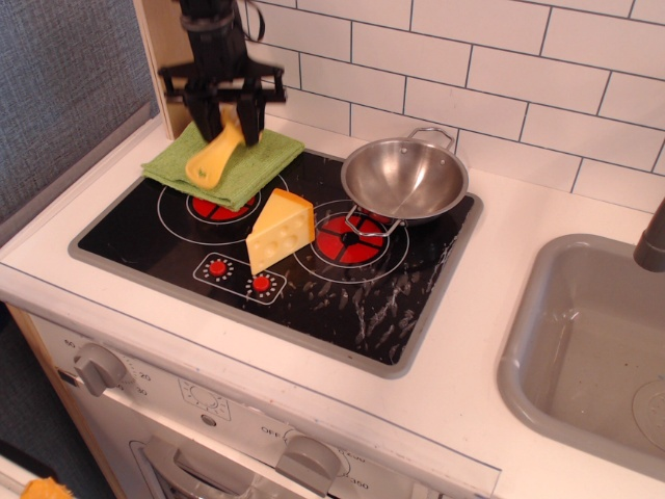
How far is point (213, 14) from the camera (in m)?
0.456
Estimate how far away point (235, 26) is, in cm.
49.1
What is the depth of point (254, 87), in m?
0.502
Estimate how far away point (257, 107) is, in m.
0.509
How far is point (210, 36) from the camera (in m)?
0.469
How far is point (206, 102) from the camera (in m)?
0.514
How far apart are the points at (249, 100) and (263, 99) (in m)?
0.013
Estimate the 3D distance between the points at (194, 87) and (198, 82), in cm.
0.6
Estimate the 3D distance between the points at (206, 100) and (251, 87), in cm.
4.1
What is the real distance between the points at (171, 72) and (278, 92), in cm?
8.7
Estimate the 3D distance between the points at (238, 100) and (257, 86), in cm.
1.9
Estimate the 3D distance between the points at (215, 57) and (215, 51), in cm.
0.5
